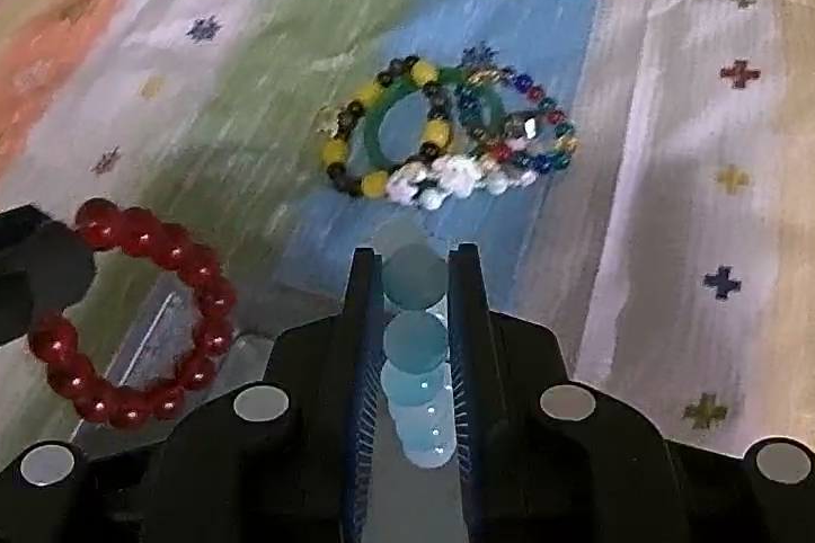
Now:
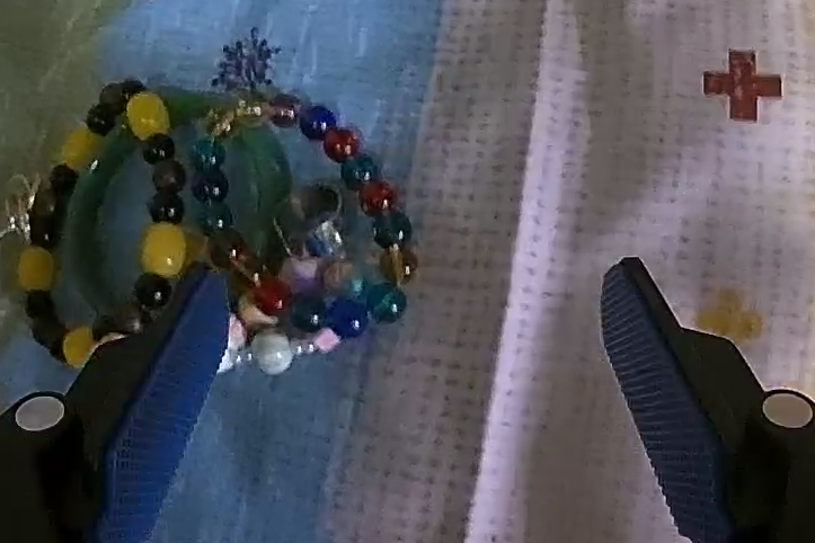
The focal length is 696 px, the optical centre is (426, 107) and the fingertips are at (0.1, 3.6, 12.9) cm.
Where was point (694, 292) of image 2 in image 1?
[715, 165]
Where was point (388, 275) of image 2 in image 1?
[561, 149]
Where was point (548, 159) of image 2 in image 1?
[642, 105]
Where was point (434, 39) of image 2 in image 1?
[585, 51]
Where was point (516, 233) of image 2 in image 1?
[625, 136]
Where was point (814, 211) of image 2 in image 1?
[775, 131]
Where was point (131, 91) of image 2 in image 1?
[413, 61]
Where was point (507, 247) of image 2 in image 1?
[621, 142]
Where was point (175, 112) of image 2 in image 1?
[441, 73]
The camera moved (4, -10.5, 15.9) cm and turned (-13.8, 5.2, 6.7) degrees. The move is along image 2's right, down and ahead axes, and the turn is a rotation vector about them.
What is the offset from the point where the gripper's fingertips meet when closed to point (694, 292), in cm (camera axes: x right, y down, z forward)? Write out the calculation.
Match in image 1: (715, 165)
Lens distortion: large, but it mostly cancels out here
With the camera's turn undone = (715, 165) rotated by (13.8, -5.2, -6.7) degrees = (642, -33)
Shift in y = -33 - 292 = -325 px
Pixels from centre = -33 - 107 = -140 px
Depth = (focal length · move down - pixels from centre · move ahead) / shift = (696 · (-10.5) - (-140) · 15.9) / (-325) = (-7308 - (-2226)) / (-325) = -5082 / (-325) = 15.6 cm
Right of the camera ≈ 6.5 cm
Down from the camera ≈ 4.5 cm
From the fingertips = (right, down, depth) - fingertips = (6.5, 4.5, 15.6) - (0.1, 3.6, 12.9) = (6.4, 0.9, 2.7) cm
Between the fingers? no
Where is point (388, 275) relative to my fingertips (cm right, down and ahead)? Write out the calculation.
Match in image 1: (561, 149)
Lens distortion: small
With the camera's turn undone = (561, 149) rotated by (13.8, -5.2, -6.7) degrees = (492, -32)
Shift in y = -32 - 275 = -307 px
Pixels from centre = -32 - 107 = -139 px
Depth = (focal length · move down - pixels from centre · move ahead) / shift = (696 · (-10.5) - (-139) · 15.9) / (-307) = (-7308 - (-2210.1)) / (-307) = -5097.9 / (-307) = 16.6 cm
Right of the camera = (x - centre x) · depth / focal length = (388 - 426) · 16.6 / 696 = -0.9 cm
Down from the camera = (y - centre y) · depth / focal length = (275 - 107) · 16.6 / 696 = 4.0 cm
From the fingertips = (right, down, depth) - fingertips = (-0.9, 4.0, 16.6) - (0.1, 3.6, 12.9) = (-1.0, 0.4, 3.7) cm
Between the fingers? no
